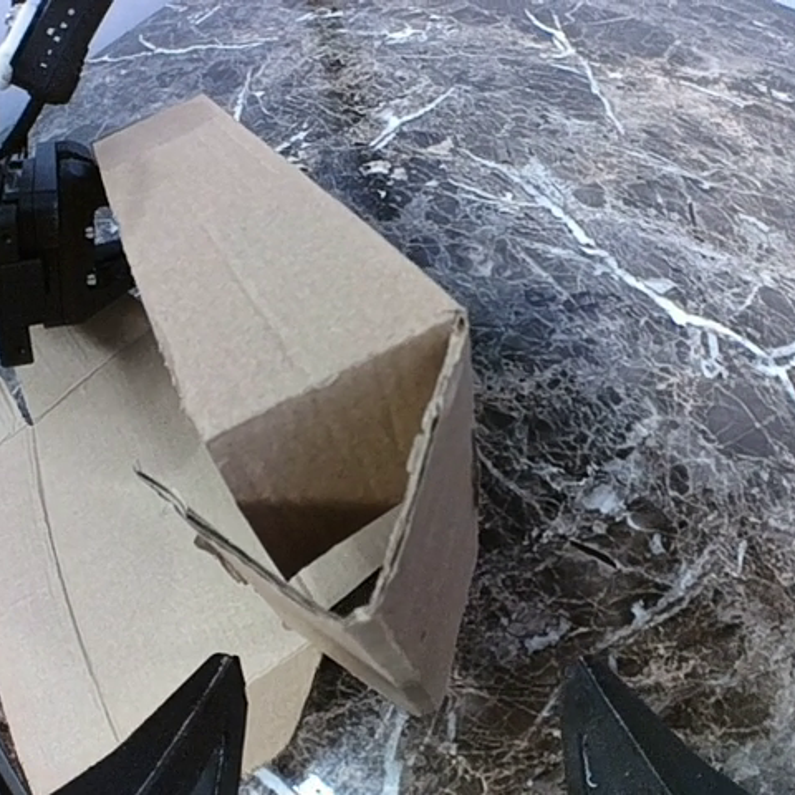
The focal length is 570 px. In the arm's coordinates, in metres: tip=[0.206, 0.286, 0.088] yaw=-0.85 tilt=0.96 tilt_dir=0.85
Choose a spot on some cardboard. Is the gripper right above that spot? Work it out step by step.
Cardboard: at (317, 356)
Where the gripper would land: (451, 685)
Error right in the image ~ -0.011 m
Error up in the image ~ 0.055 m
Image right, in the arm's axes = (cos(yaw), sin(yaw)) = (cos(-0.85), sin(-0.85)) = (0.660, -0.751)
Image up, in the arm's axes = (-sin(yaw), cos(yaw)) = (0.751, 0.660)
Move = error right * image right + error up * image up = -0.011 * (0.660, -0.751) + 0.055 * (0.751, 0.660) = (0.034, 0.045) m
Target = tip + move = (0.206, 0.286) + (0.034, 0.045) = (0.240, 0.331) m
Distance to move = sqrt(0.034**2 + 0.045**2) = 0.056 m
Lined up (within 0.02 m)? 0.056 >= 0.02, so no
